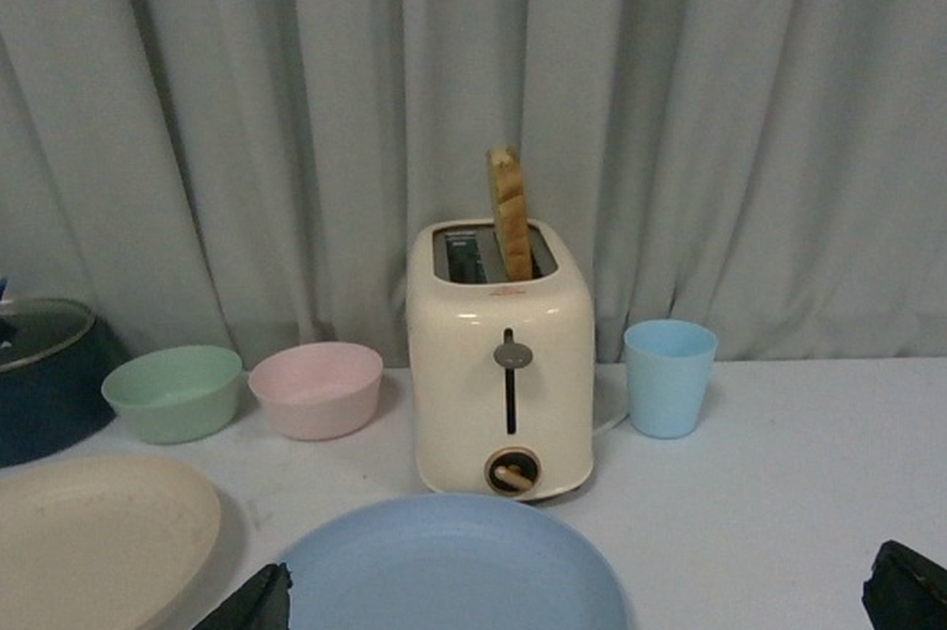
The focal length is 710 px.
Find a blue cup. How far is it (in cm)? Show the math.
Pixel: (670, 376)
Edge pixels: (671, 319), (671, 438)
Apparent size = 438 − 319 = 119 px
Real size ≈ 10.5 cm
Depth = focal length × real size ÷ apparent size = 710 × 10.5 ÷ 119 = 62.6 cm
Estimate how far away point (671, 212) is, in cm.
61.8
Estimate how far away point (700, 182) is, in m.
0.607
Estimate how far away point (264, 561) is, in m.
0.486
